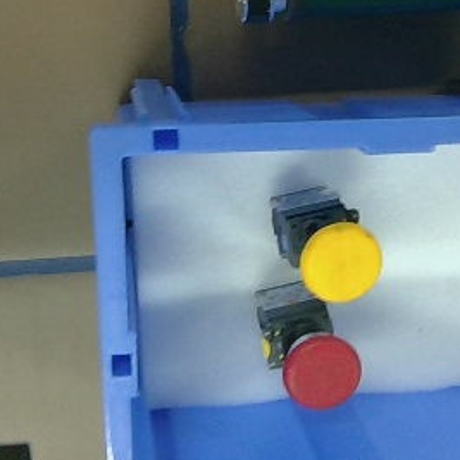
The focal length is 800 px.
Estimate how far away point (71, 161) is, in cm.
44.6
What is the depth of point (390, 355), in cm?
46.8
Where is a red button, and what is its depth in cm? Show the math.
Position in the image: (321, 366)
Edges: (287, 390), (357, 355)
Size in pixels = sqrt((357 - 287)^2 + (390 - 355)^2) = 78 px
Real size ≈ 4.1 cm
Depth = focal length * real size / size in pixels = 800 * 4.1 / 78 = 42.1 cm
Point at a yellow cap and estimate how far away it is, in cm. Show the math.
Position in the image: (340, 259)
Edges: (300, 262), (381, 262)
Size in pixels = 381 - 300 = 81 px
Real size ≈ 3.9 cm
Depth = focal length * real size / size in pixels = 800 * 3.9 / 81 = 38.5 cm
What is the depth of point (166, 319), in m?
0.445
